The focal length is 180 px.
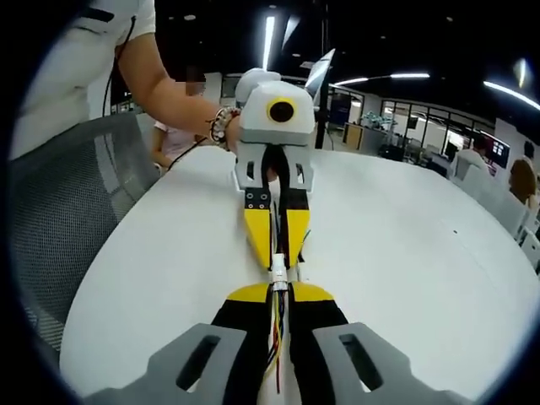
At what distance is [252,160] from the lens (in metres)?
0.174

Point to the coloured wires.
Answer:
[275, 325]

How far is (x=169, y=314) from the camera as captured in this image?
4.07 inches

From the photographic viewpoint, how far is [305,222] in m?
0.147

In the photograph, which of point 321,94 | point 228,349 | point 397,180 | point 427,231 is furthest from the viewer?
point 321,94

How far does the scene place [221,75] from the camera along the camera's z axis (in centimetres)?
480.2

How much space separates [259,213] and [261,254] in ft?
0.109

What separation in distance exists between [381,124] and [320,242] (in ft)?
19.541

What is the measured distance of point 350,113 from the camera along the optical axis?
17.760 feet

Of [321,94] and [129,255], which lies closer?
[129,255]

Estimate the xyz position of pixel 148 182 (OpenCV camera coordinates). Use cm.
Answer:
(-25.3, -4.6, 28.4)

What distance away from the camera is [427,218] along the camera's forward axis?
0.858 ft

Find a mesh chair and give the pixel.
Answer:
(76, 202)

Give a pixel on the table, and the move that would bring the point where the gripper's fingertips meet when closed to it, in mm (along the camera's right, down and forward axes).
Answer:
(405,253), offset (154, 6, 53)

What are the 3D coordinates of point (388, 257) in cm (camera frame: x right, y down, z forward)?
(13.2, 6.1, 17.6)

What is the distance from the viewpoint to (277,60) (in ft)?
13.549

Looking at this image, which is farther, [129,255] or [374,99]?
[374,99]

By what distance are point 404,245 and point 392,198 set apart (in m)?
0.157

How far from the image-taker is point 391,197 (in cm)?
32.6

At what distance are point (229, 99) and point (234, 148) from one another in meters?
6.250
